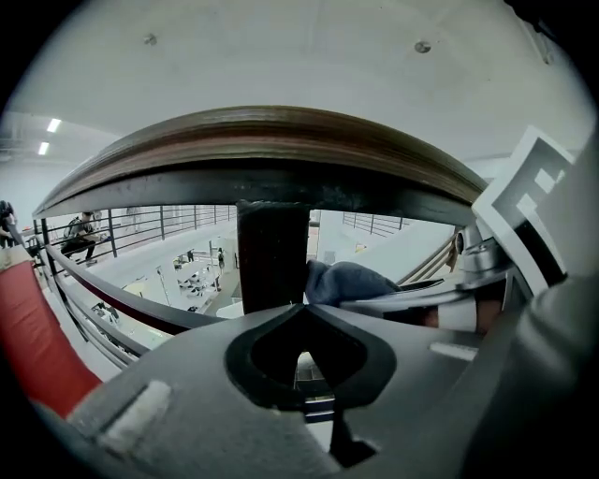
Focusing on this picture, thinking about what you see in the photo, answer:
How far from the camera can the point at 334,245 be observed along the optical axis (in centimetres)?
766.0

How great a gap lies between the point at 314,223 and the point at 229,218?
4.193 meters

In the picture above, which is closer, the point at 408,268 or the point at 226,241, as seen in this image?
the point at 408,268

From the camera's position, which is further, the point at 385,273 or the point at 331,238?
the point at 331,238

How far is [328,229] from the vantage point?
755.6cm

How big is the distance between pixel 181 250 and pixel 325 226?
6378 millimetres

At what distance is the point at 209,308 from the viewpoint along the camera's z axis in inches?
155.80

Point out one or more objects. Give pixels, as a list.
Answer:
- dark post (272, 252)

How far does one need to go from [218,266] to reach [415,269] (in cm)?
728.1

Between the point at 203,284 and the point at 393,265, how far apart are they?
5082 mm

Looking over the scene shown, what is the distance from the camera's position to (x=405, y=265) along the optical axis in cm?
177.7

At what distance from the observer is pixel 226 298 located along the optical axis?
15.171 ft

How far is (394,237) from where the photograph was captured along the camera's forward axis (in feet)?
5.594

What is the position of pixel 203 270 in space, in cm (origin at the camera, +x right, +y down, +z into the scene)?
(-321.9, 110.5, 401.3)

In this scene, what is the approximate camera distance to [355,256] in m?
1.713

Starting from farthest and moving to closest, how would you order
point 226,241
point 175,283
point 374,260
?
point 226,241, point 175,283, point 374,260

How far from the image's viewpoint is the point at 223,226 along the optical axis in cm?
485.6

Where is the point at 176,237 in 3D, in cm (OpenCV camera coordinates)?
(-285.2, 0.1, 258.9)
